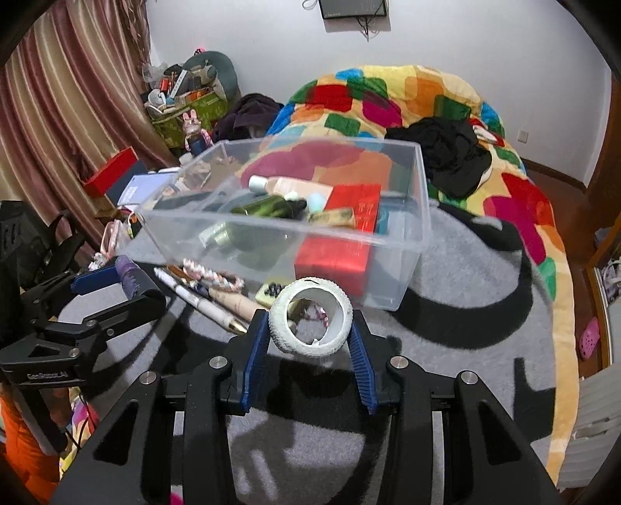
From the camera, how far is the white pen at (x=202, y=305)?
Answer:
186 mm.
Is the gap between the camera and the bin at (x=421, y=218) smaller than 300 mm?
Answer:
Yes.
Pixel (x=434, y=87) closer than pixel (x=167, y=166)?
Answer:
Yes.
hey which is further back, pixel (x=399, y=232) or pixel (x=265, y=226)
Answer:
Pixel (x=399, y=232).
